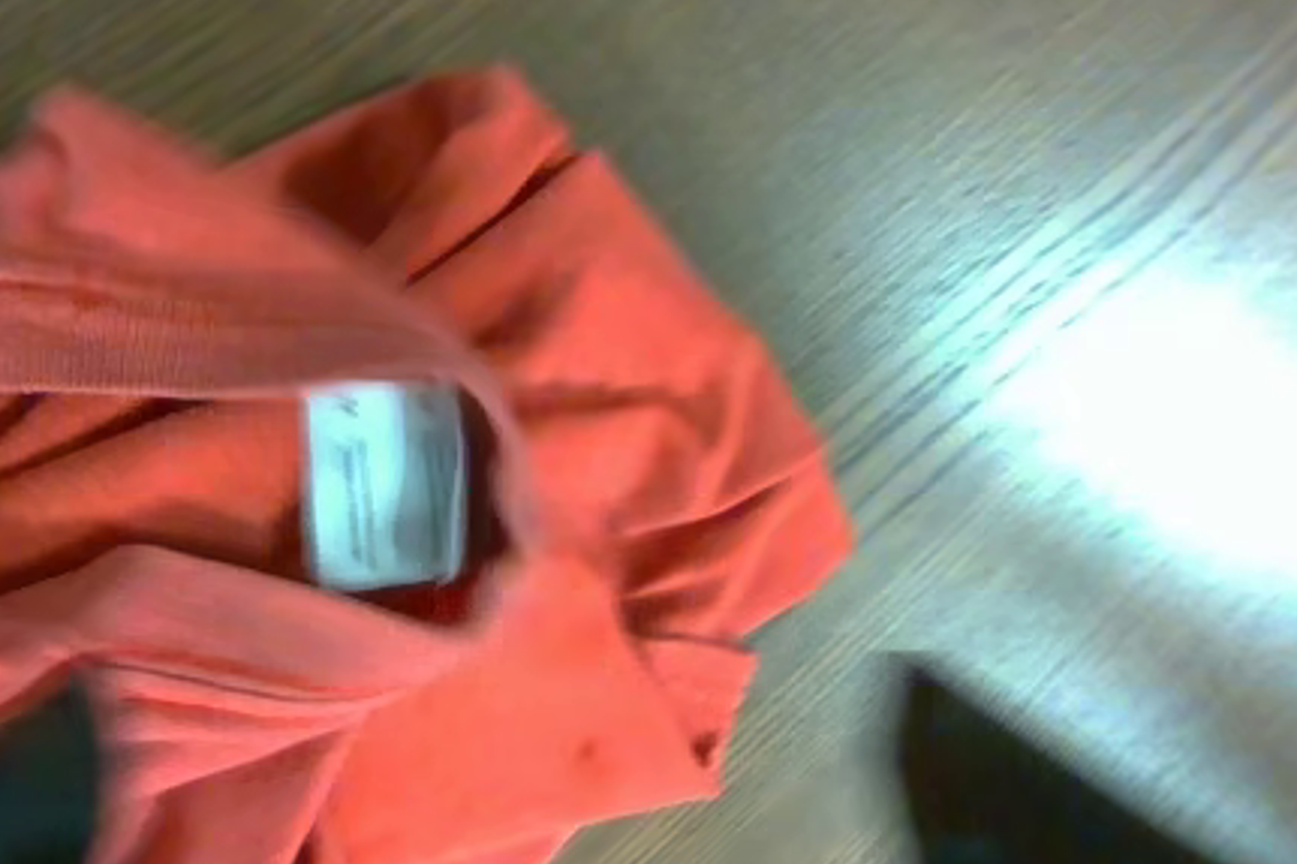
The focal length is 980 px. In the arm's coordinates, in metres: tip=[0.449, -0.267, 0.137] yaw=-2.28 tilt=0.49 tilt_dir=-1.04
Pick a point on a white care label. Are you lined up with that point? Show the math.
White care label: at (386, 501)
Where the gripper would land: (429, 568)
Gap right in the image ≈ -0.007 m
Gap up in the image ≈ 0.011 m
Image right, in the arm's axes = (cos(yaw), sin(yaw)) = (cos(-2.28), sin(-2.28)) = (-0.651, -0.759)
Image up, in the arm's axes = (-sin(yaw), cos(yaw)) = (0.759, -0.651)
Move = gap right × image right + gap up × image up = -0.007 × (-0.651, -0.759) + 0.011 × (0.759, -0.651) = (0.013, -0.002) m
Target = tip + move = (0.449, -0.267) + (0.013, -0.002) = (0.462, -0.269) m
Distance to move = √(0.013² + (-0.002)²) = 0.013 m
Lined up (within 0.02 m)? 0.013 < 0.02, so yes
